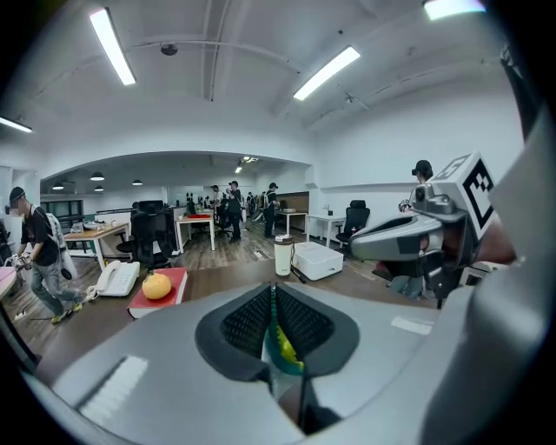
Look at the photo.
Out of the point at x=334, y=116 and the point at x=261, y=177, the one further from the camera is the point at x=261, y=177.
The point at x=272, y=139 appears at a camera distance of 2.84 m.
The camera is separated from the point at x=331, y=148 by 2.91 m.
